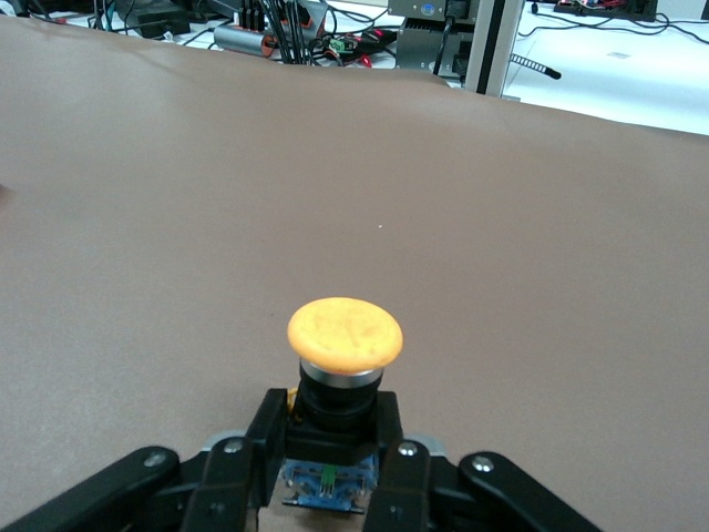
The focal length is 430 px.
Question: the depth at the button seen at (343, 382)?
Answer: 5.1 inches

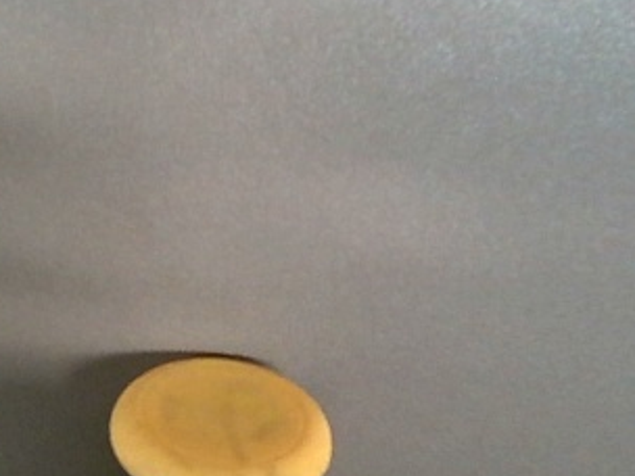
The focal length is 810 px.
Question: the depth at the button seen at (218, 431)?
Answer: 5.4 inches

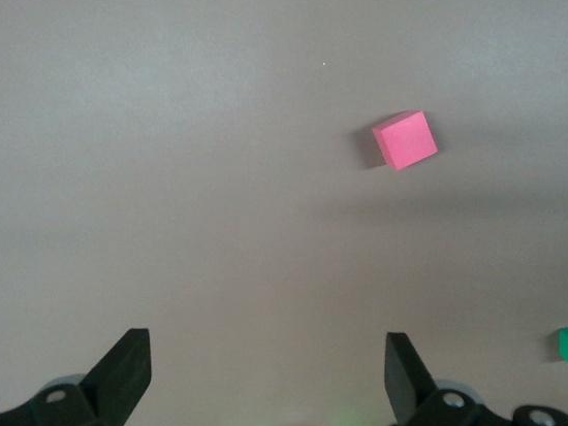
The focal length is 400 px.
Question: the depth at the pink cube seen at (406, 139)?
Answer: 20.4 inches

